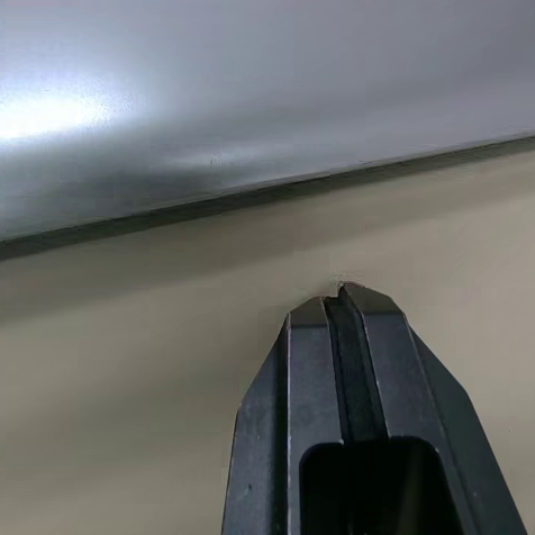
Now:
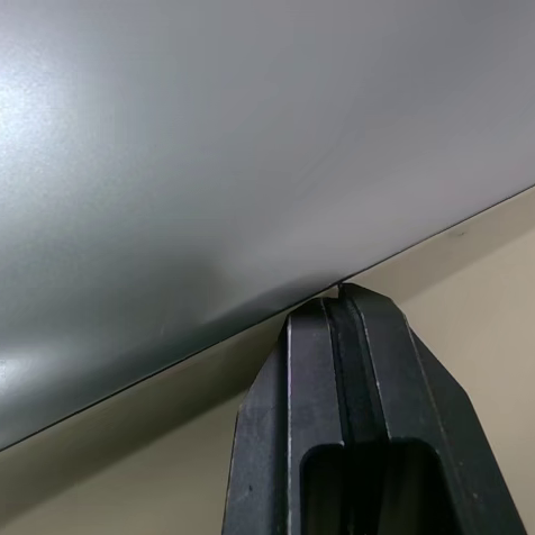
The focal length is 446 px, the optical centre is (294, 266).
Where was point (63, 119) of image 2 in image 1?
out of view
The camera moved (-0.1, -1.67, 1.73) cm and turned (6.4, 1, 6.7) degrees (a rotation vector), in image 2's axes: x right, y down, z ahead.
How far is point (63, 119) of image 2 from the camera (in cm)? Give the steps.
Match in image 1: out of view, so can't triangulate
Depth ≈ 7.4 cm
